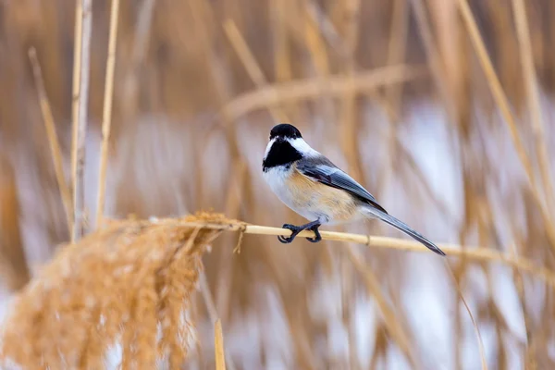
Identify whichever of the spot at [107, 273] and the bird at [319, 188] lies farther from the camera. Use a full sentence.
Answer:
Ranking the spot at [107, 273] and the bird at [319, 188] by depth, the farther comes out as the bird at [319, 188].
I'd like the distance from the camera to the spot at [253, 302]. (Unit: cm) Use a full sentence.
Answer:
Looking through the camera, the spot at [253, 302] is about 79.1 cm away.
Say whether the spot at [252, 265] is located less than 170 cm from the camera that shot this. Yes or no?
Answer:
yes
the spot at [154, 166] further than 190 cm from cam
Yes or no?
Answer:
no
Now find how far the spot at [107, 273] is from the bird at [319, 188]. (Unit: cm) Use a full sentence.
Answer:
The direct distance between the bird at [319, 188] and the spot at [107, 273] works out to 19.6 cm.
